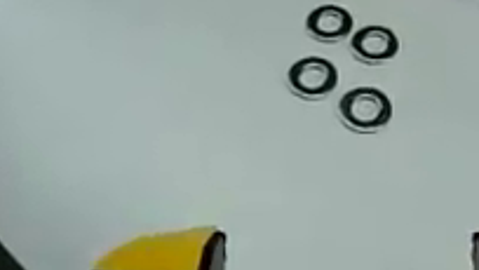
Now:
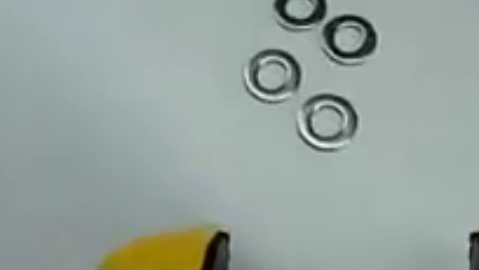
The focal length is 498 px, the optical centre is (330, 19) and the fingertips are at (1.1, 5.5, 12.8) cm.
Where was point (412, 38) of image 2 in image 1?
[431, 44]
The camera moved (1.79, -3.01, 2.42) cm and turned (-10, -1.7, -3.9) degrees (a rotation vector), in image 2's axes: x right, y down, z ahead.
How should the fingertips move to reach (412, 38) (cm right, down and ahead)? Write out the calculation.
In image 1: (431, 44)
Lens distortion: small
Without the rotation = (431, 44) rotated by (10, 1.7, 3.9) degrees = (448, -36)
Shift in y = -36 - 38 = -74 px
Pixels from centre = -36 - 19 = -55 px
Depth = (focal length * move down - pixels from centre * move ahead) / shift = (498 * (-3.01) - (-55) * 2.42) / (-74) = (-1498.98 - (-133.1)) / (-74) = -1365.88 / (-74) = 18.5 cm
Right of the camera = (x - centre x) * depth / focal length = (412 - 330) * 18.5 / 498 = 3.0 cm
Down from the camera = (y - centre y) * depth / focal length = (38 - 19) * 18.5 / 498 = 0.7 cm
Offset = (right, down, depth) - fingertips = (3.0, 0.7, 18.5) - (1.1, 5.5, 12.8) = (1.9, -4.8, 5.7) cm
Between the fingers? no
